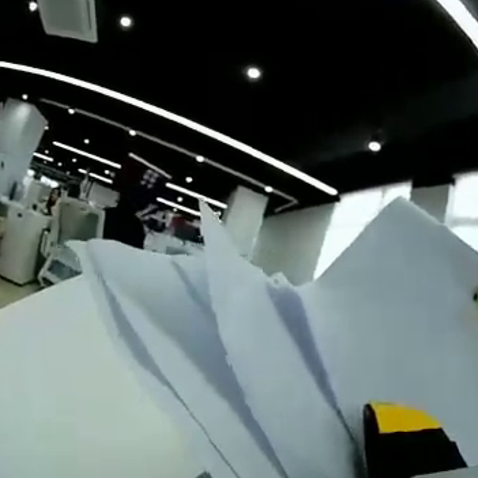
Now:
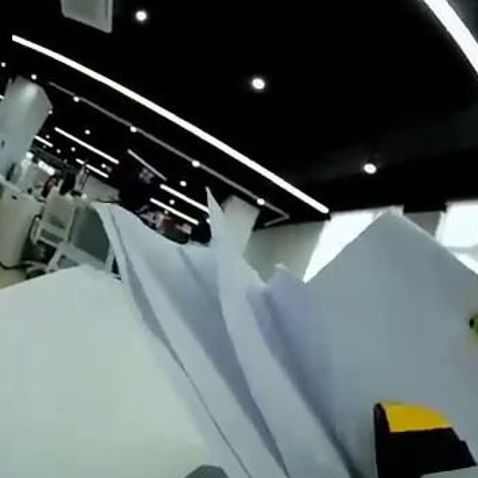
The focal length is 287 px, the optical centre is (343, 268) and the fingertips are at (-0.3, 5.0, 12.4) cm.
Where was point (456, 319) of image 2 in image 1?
[460, 295]
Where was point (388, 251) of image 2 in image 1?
[394, 240]
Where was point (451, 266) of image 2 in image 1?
[454, 247]
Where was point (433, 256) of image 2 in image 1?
[437, 240]
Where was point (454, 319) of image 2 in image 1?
[458, 295]
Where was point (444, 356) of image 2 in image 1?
[448, 334]
